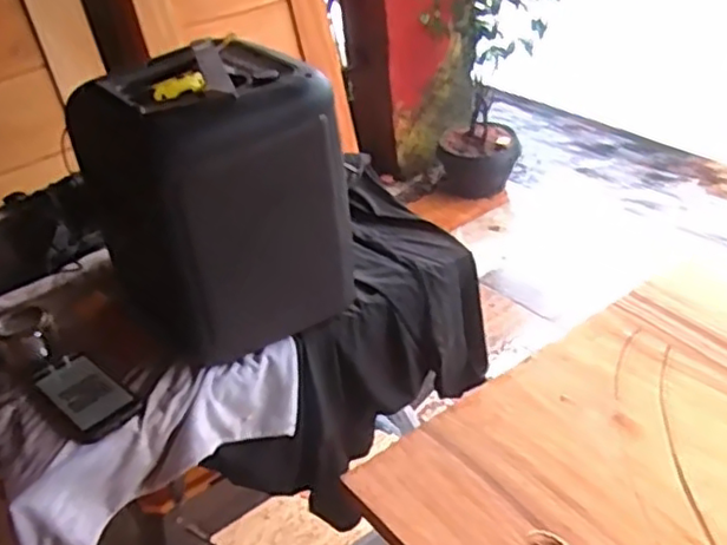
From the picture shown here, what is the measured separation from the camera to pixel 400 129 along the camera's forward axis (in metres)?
2.920

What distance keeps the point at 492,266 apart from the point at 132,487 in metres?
1.916

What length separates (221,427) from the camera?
89.3 centimetres

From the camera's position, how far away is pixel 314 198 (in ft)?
2.747

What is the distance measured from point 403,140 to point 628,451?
2.330 meters

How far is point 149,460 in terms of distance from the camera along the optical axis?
2.828 ft

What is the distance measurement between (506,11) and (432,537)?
229.1cm

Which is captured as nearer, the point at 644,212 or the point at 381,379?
the point at 381,379

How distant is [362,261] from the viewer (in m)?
1.082

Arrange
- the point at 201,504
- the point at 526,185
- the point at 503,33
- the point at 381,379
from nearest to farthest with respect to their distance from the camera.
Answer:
the point at 381,379 < the point at 201,504 < the point at 503,33 < the point at 526,185

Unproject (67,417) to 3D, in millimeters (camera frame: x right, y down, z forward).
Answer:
(-340, 166, 852)

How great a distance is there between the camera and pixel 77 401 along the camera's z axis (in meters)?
0.869

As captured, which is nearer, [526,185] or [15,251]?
[15,251]

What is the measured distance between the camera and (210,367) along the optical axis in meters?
0.892

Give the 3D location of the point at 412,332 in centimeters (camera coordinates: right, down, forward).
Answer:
(7.0, 8.5, 105.4)

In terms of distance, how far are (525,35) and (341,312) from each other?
1996 millimetres

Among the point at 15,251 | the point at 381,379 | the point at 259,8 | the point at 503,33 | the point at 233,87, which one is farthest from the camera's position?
the point at 503,33

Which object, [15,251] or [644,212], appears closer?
[15,251]

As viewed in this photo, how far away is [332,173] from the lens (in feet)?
2.769

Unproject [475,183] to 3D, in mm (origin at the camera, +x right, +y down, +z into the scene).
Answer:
(432, -345, 2866)

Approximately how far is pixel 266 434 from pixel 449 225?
1.928 meters

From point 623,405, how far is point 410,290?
1.128 feet

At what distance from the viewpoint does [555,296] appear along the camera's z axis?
248.7 centimetres
